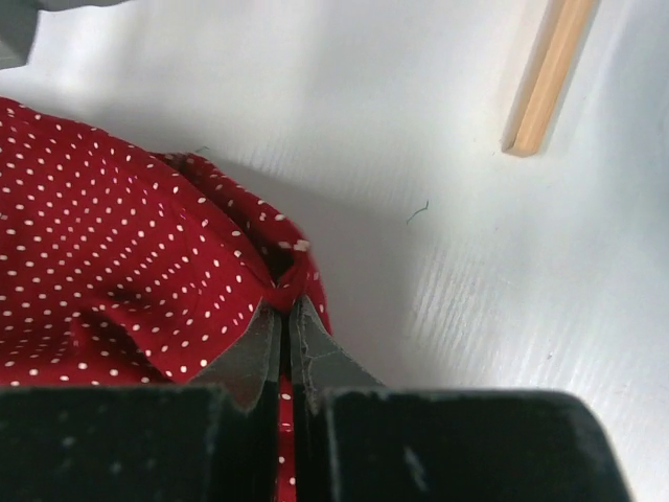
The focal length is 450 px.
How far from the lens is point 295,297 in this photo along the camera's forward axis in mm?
136

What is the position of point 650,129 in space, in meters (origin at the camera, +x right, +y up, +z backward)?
(0.159, 0.061, -0.243)

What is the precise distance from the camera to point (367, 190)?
0.861 ft

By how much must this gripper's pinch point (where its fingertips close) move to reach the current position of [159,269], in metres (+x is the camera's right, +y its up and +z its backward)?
(-0.085, 0.007, -0.104)

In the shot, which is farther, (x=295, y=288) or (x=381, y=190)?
(x=381, y=190)

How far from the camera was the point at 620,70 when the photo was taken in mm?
242

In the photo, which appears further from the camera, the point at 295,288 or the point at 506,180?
the point at 506,180

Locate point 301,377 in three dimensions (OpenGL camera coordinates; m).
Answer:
(-0.006, -0.023, -0.083)

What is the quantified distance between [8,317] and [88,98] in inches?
5.95

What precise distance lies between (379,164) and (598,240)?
12.1cm

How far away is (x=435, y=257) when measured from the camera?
0.26m

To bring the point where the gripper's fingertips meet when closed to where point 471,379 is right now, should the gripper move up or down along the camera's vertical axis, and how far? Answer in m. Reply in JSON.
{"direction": "down", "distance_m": 0.055}

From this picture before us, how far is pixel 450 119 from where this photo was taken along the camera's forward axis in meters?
0.25

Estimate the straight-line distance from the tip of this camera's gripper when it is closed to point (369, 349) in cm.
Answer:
13.3

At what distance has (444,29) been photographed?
251mm

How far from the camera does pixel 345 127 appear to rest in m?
0.26

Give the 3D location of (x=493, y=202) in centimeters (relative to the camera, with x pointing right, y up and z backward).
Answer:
(8.6, 2.6, -25.5)

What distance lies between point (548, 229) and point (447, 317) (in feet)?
0.23

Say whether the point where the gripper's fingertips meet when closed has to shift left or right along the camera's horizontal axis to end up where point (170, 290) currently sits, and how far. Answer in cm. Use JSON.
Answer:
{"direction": "left", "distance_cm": 7.7}

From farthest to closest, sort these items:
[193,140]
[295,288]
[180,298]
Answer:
1. [193,140]
2. [180,298]
3. [295,288]

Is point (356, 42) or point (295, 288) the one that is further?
point (356, 42)

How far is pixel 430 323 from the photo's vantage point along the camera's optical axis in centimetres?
26.4

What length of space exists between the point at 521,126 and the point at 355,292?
0.12 m

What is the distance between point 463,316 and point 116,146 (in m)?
0.22

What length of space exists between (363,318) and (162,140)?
0.545 feet

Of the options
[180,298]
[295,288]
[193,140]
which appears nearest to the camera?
[295,288]

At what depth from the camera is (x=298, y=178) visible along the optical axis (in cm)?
26.7
